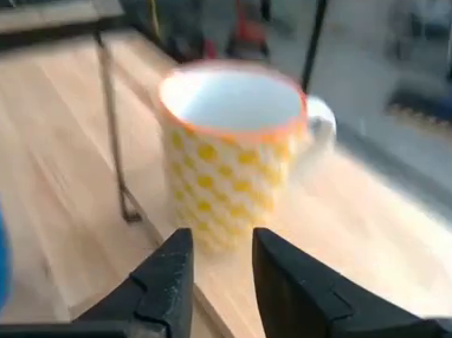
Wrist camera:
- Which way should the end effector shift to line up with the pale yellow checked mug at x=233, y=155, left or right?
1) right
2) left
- 1) right
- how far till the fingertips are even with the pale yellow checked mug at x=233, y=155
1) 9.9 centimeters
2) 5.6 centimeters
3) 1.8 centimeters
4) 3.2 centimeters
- 1) 9.9 centimeters
